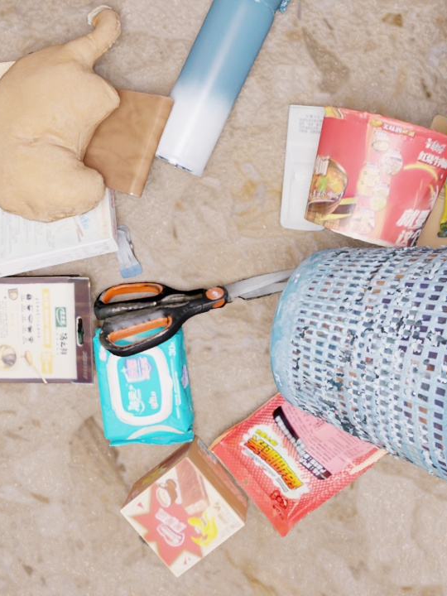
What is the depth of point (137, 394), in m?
0.779
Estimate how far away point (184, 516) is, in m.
0.763
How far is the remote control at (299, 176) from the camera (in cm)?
77.4
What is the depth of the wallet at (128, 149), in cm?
75.9
